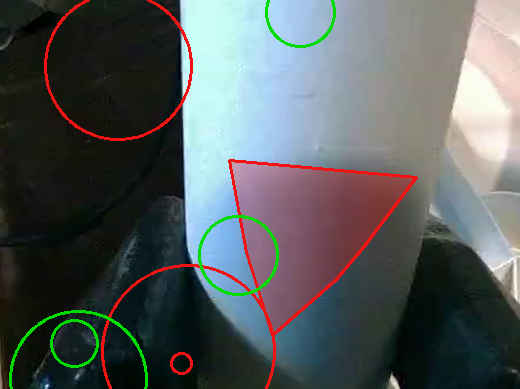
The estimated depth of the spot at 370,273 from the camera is 7 centimeters.
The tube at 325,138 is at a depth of 6 centimeters.
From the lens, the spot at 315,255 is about 7 centimeters away.
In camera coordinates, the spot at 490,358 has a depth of 6 centimeters.
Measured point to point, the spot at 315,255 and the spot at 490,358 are 3 centimeters apart.
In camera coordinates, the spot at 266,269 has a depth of 7 centimeters.
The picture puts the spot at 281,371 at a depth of 7 centimeters.
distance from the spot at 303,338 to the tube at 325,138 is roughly 3 centimeters
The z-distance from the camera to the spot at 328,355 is 7 centimeters.
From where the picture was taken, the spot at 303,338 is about 7 centimeters away.
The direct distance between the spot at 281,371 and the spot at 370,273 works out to 2 centimeters.
